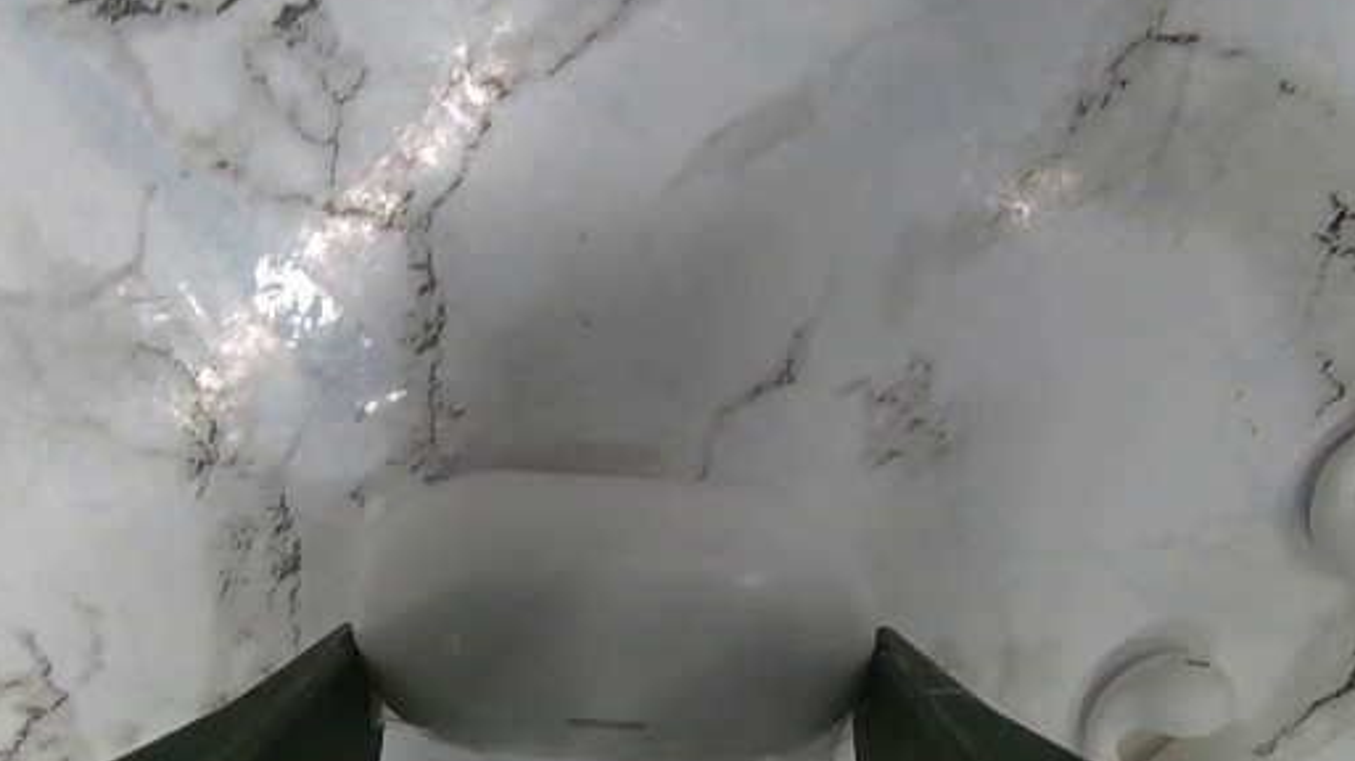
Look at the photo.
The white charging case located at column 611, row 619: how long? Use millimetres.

63 millimetres

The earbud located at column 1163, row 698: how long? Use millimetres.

23 millimetres

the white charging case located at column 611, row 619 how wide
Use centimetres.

3.5 centimetres

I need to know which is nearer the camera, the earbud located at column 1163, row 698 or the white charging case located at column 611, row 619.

The white charging case

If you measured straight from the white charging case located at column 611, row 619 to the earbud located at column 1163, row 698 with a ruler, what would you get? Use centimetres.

8.4 centimetres

